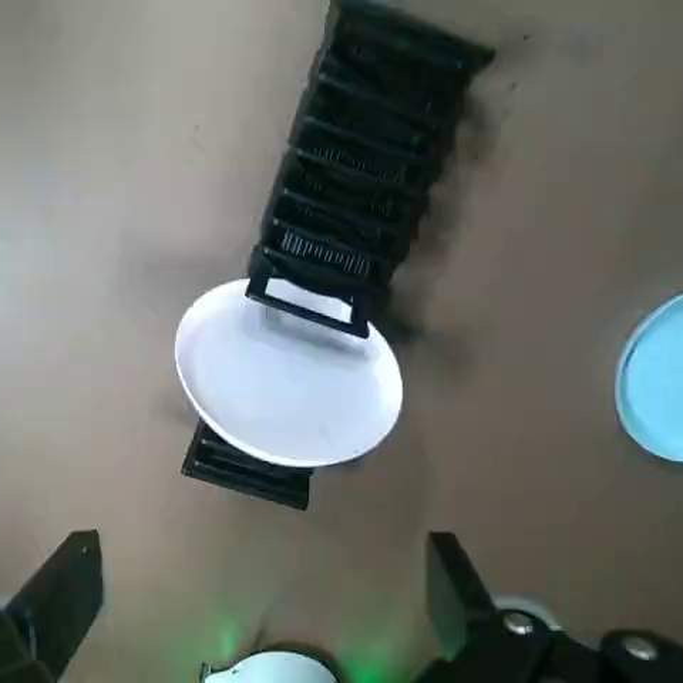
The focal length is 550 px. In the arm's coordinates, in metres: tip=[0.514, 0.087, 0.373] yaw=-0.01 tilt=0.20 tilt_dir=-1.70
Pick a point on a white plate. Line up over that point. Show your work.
White plate: pixel (288, 377)
Going straight down, the gripper lands at: (297, 287)
Offset right in the picture ~ -0.007 m
Offset up in the picture ~ -0.066 m
Picture right, in the arm's axes = (cos(yaw), sin(yaw)) = (cos(-0.01), sin(-0.01)) = (1.000, -0.010)
Picture up, in the arm's axes = (-sin(yaw), cos(yaw)) = (0.010, 1.000)
Move = offset right * picture right + offset up * picture up = -0.007 * (1.000, -0.010) + (-0.066) * (0.010, 1.000) = (-0.008, -0.066) m
New position = tip + move = (0.514, 0.087) + (-0.008, -0.066) = (0.506, 0.021) m
Length of the move = sqrt((-0.008)**2 + (-0.066)**2) = 0.066 m
Lined up before moving (within 0.02 m)? 0.066 >= 0.02, so no
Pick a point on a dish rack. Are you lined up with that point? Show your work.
Dish rack: pixel (360, 155)
Going straight down, the gripper lands at: (297, 287)
Offset right in the picture ~ 0.052 m
Offset up in the picture ~ 0.107 m
Picture right, in the arm's axes = (cos(yaw), sin(yaw)) = (cos(-0.01), sin(-0.01)) = (1.000, -0.010)
Picture up, in the arm's axes = (-sin(yaw), cos(yaw)) = (0.010, 1.000)
Move = offset right * picture right + offset up * picture up = 0.052 * (1.000, -0.010) + 0.107 * (0.010, 1.000) = (0.053, 0.106) m
New position = tip + move = (0.514, 0.087) + (0.053, 0.106) = (0.567, 0.193) m
Length of the move = sqrt(0.053**2 + 0.106**2) = 0.119 m
Lined up (within 0.02 m)? 0.119 >= 0.02, so no
